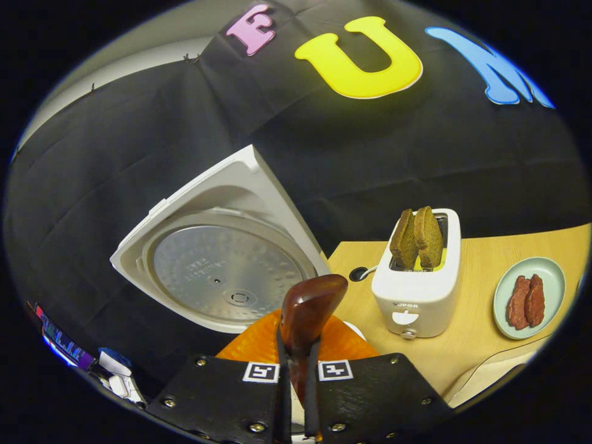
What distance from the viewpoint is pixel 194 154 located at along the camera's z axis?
0.736 m

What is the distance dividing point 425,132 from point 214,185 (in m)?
0.494

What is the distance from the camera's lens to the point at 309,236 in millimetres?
171

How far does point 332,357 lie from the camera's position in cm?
7.6

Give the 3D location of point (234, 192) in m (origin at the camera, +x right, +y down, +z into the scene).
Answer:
(-0.046, -0.025, 0.141)

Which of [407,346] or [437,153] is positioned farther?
[437,153]

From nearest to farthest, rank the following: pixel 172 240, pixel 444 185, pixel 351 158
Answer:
pixel 172 240, pixel 444 185, pixel 351 158

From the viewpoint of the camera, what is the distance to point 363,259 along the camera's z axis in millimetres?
548

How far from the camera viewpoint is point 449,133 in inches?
12.56

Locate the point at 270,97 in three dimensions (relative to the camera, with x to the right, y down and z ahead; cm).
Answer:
(-8.2, -45.9, 52.1)

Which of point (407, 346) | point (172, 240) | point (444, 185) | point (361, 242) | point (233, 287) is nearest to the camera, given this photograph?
point (172, 240)

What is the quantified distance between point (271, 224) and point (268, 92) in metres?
0.597

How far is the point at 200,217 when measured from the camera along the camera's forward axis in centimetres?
15.4

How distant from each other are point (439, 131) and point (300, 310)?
52.0cm

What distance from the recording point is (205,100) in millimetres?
591

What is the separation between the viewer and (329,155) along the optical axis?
1.796 ft

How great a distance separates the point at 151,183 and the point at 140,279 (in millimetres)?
704

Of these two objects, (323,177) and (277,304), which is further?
(323,177)

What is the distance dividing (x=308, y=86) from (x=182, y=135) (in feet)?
1.965

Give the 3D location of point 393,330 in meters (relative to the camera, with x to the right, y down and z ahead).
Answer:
(0.177, 0.221, 0.276)

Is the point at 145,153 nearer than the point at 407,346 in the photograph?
No

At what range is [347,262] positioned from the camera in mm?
575

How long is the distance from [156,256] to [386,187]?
556mm
